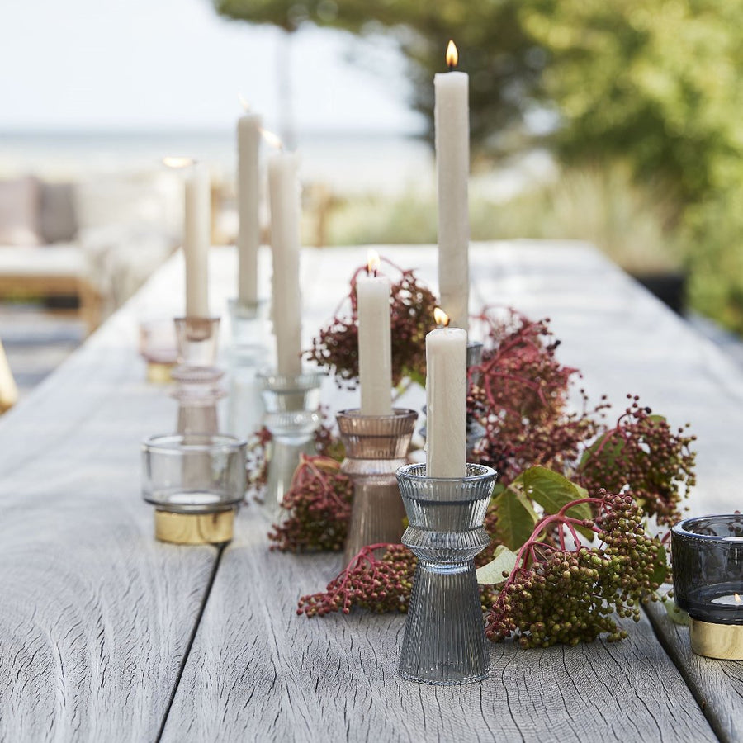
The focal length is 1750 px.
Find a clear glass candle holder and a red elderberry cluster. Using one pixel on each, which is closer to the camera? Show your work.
Clear glass candle holder: at (445, 574), depth ≈ 96.2 cm
Red elderberry cluster: at (526, 400), depth ≈ 117.1 cm
Compare the depths: 96.2 < 117.1
Answer: clear glass candle holder
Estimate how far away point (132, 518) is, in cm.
129.3
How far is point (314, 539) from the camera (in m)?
1.20
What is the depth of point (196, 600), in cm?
110.1
